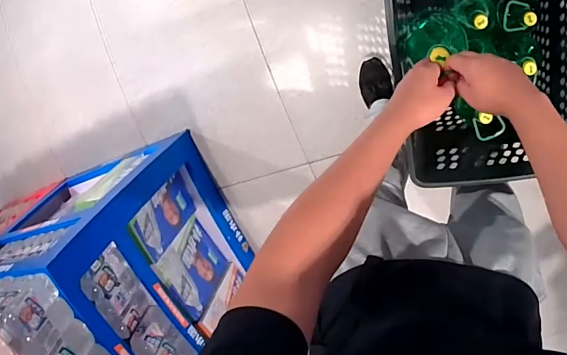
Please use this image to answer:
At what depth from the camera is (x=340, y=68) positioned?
3.997 feet

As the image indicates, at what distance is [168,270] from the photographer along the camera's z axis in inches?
51.50

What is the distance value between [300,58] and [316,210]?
0.93 m

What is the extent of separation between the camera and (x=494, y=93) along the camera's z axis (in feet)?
1.42

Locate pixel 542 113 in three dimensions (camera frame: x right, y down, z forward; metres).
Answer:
(0.281, -0.065, 0.391)

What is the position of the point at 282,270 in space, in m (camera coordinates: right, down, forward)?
(-0.004, 0.080, 0.359)

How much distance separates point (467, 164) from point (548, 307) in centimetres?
37.3

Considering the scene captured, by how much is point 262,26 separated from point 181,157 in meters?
0.52

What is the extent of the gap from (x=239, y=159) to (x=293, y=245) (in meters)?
1.11

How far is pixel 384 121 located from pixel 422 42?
25.2 centimetres

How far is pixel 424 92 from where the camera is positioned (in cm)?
48.5

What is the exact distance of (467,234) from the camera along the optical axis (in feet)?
2.19

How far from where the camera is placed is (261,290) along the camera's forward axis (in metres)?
0.35

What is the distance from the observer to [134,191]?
1.15 m

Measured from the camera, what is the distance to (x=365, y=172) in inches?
16.60

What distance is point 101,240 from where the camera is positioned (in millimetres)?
1005

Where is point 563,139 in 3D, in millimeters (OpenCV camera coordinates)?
(289, -33, 366)
